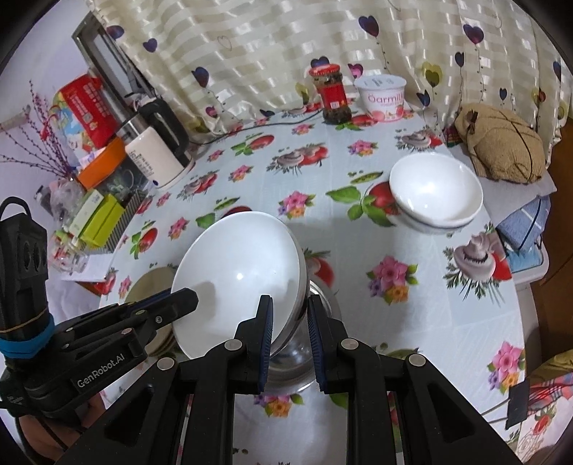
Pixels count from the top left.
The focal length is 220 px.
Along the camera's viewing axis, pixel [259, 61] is 45 centimetres out.
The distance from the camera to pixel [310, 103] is 54 centimetres.
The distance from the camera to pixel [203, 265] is 17 centimetres.
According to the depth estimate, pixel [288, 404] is 17 centimetres from the camera.
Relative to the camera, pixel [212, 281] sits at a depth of 17 centimetres.
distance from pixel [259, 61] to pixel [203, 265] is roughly 54 centimetres
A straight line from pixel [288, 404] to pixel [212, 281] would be 14 centimetres long.
